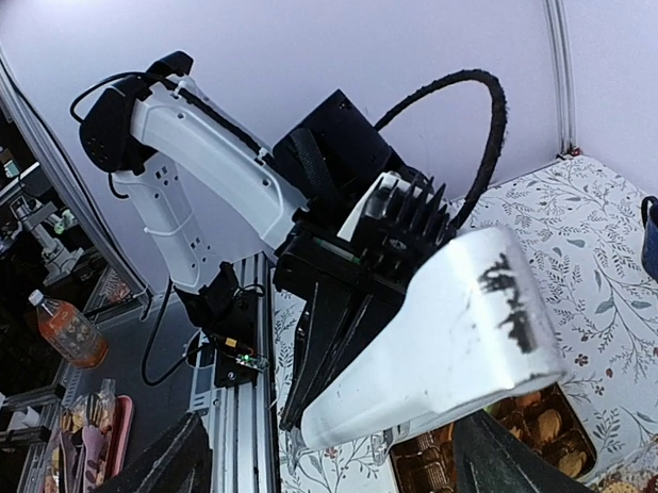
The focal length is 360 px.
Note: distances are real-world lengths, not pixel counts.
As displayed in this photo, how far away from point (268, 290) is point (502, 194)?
474 mm

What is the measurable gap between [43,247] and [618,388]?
5.125ft

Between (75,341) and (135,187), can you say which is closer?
(135,187)

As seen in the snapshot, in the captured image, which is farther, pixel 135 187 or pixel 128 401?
pixel 128 401

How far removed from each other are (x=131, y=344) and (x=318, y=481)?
1.660 feet

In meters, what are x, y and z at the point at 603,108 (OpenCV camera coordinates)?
(0.533, -0.267, 0.529)

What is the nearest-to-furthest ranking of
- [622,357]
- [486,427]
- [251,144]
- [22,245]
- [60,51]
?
[486,427] → [251,144] → [622,357] → [60,51] → [22,245]

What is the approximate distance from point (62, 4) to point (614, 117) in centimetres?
102.7

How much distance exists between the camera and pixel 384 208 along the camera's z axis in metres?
0.129

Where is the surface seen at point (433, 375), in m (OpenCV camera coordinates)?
(0.017, 0.021, 0.056)

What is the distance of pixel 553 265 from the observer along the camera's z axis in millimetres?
460

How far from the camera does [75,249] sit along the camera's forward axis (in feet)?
3.805

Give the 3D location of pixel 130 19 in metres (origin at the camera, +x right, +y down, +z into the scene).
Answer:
(-0.333, -0.380, 0.463)

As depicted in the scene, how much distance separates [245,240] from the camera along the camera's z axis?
2.435 feet

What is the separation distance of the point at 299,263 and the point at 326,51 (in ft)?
1.615

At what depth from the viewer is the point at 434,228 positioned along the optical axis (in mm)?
128

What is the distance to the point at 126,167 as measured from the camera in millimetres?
329

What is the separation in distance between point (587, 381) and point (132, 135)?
1.769 ft

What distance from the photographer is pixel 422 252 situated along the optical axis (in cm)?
13.8

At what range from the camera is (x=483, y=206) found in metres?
0.623

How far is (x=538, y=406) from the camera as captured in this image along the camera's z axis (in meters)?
0.295

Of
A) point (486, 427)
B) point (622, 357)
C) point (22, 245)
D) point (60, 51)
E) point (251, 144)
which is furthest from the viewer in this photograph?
point (22, 245)

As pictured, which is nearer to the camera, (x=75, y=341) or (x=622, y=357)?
(x=622, y=357)
